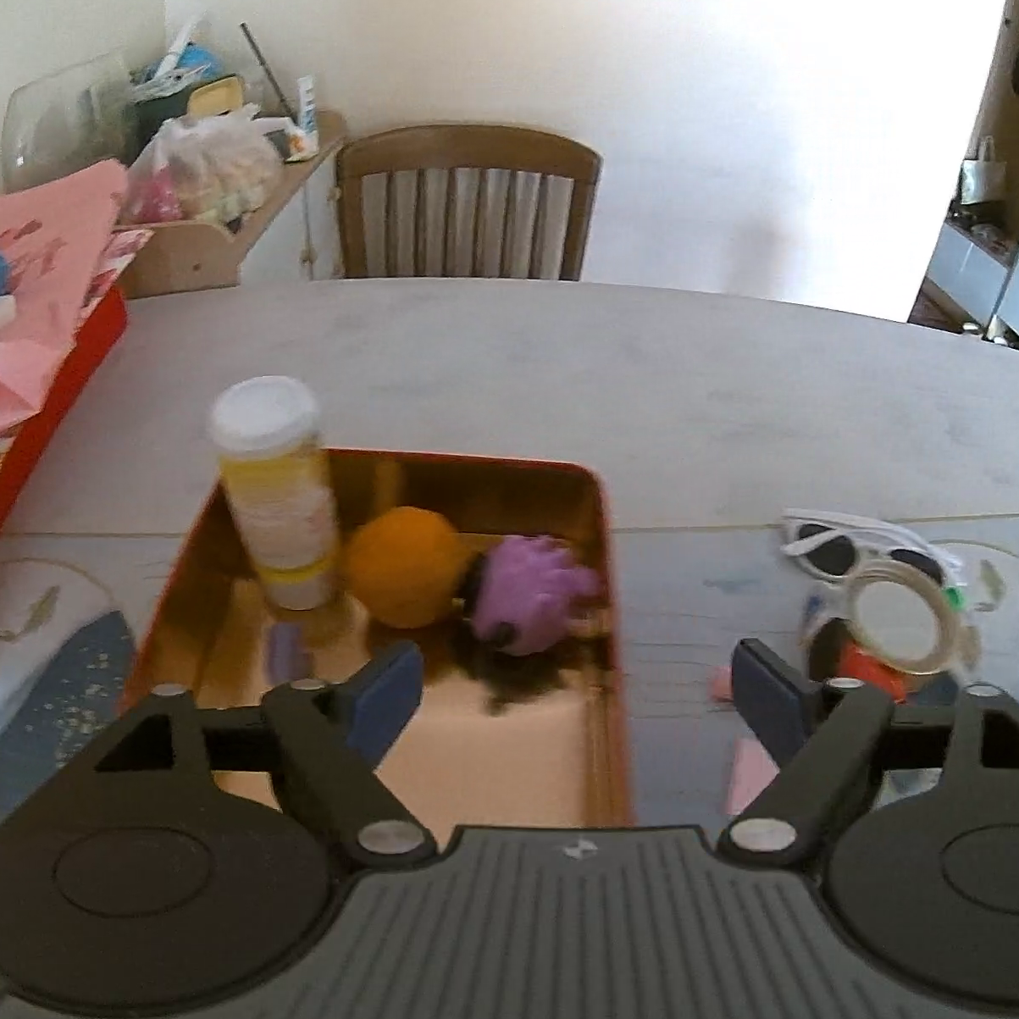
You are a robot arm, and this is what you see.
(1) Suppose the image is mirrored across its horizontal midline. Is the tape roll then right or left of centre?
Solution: Right.
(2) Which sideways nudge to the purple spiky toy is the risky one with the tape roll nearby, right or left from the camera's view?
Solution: Right.
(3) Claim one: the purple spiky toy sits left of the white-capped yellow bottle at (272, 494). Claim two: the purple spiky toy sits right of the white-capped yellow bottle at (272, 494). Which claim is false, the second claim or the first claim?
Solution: The first claim.
